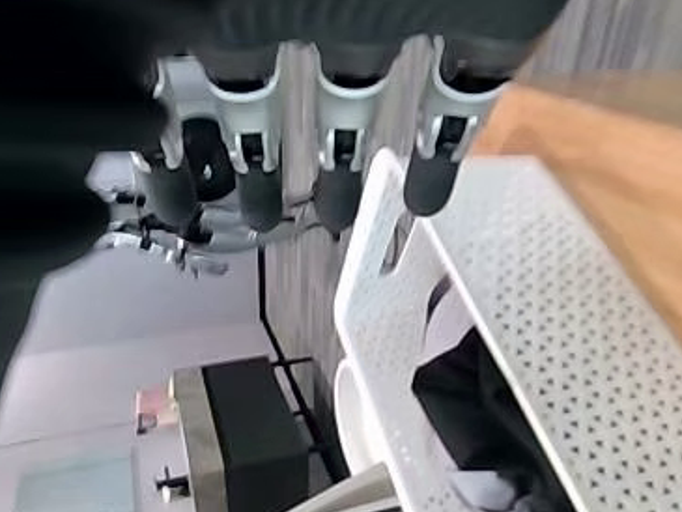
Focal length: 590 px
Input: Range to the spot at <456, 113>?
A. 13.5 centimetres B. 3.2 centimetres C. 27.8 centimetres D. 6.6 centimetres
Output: A. 13.5 centimetres
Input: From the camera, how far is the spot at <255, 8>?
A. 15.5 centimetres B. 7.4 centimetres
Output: B. 7.4 centimetres
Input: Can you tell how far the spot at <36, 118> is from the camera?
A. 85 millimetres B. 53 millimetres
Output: B. 53 millimetres
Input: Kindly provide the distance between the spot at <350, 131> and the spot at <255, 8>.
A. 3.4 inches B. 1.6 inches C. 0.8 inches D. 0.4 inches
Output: A. 3.4 inches
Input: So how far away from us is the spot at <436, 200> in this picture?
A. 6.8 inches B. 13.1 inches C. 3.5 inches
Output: A. 6.8 inches
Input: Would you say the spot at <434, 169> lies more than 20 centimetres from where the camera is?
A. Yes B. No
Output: B. No
